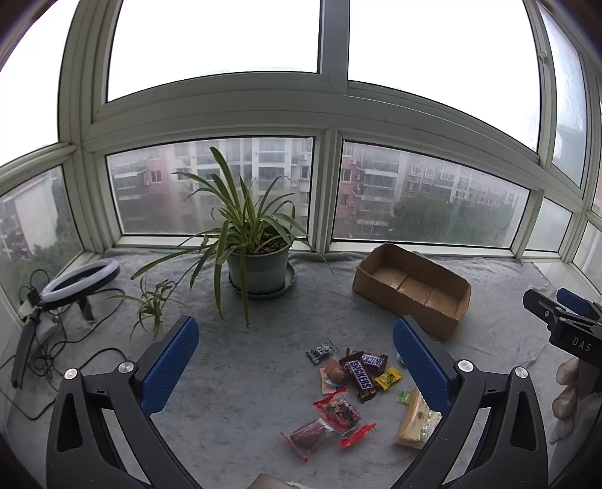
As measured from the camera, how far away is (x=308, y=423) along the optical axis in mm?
257

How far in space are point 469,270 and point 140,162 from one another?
3.433 ft

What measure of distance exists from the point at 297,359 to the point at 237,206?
0.293m

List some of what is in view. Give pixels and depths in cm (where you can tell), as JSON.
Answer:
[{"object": "potted spider plant", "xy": [256, 256], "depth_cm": 40.6}, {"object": "yellow candy", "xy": [388, 378], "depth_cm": 30.8}, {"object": "ring light", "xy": [78, 280]}, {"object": "empty cardboard box", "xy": [412, 287], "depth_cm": 51.2}, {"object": "wrapped sandwich", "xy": [415, 423], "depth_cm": 21.7}]

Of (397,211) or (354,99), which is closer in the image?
(354,99)

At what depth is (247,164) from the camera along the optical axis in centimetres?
53.9

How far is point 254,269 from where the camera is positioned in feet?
1.402

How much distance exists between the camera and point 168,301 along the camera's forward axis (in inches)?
17.29

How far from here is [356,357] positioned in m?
0.326

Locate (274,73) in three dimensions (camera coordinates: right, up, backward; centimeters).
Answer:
(-4.6, 36.9, -37.8)

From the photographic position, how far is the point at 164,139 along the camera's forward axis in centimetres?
45.4

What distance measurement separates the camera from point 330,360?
0.350 meters

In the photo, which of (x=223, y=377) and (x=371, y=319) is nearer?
(x=223, y=377)

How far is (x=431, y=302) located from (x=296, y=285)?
0.320 meters

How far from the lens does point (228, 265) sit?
45.9 cm

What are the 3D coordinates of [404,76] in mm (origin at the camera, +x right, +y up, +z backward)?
(274, 442, -420)

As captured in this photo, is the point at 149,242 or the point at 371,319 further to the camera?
the point at 149,242

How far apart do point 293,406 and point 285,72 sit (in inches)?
23.79
